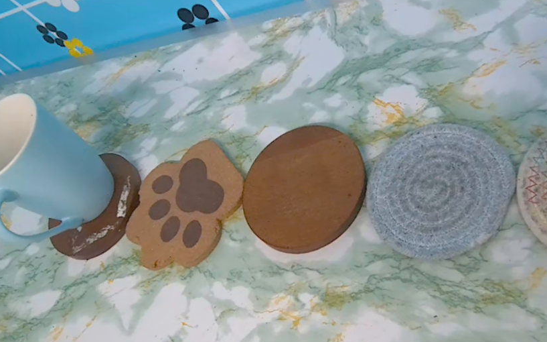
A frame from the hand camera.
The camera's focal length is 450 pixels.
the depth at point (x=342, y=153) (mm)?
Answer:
Roughly 379mm.
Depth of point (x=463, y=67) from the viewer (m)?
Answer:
Roughly 0.386m.
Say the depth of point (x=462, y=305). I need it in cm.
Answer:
Roughly 29.3cm.
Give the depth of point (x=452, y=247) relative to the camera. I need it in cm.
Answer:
Roughly 30.9cm.
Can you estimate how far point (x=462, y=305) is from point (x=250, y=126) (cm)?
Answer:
Roughly 25.4cm.
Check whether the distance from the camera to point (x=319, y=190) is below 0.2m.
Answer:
No.
